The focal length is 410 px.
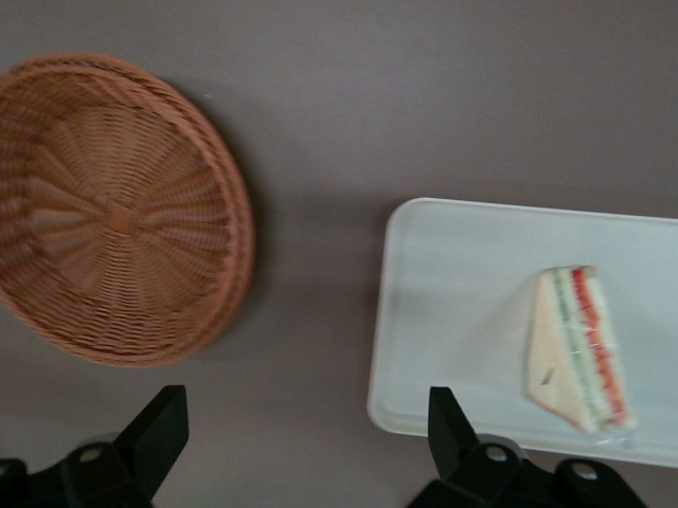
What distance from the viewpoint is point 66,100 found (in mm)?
373

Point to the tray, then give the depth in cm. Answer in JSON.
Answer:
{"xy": [457, 307], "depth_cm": 42.0}

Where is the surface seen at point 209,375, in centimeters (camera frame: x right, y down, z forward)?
(-15.5, 13.5, 47.8)

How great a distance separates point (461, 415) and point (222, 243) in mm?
333

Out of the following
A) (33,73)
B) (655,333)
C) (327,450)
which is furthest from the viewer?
(327,450)

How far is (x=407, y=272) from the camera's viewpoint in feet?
1.360

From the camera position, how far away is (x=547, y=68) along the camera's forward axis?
0.349 m

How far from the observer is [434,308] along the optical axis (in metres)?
0.423

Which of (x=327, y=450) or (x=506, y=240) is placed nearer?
(x=506, y=240)

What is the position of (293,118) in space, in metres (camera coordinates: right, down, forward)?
(-0.045, -0.132, 0.383)

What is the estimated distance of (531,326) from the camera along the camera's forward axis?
0.418 meters

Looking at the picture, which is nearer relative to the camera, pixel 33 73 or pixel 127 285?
pixel 33 73

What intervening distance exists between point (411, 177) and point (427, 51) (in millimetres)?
109

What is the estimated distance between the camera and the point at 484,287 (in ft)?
1.347

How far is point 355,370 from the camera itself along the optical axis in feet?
1.496

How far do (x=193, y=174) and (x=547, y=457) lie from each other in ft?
1.605

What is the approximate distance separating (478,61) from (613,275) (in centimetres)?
23.9

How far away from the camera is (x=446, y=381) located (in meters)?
0.447
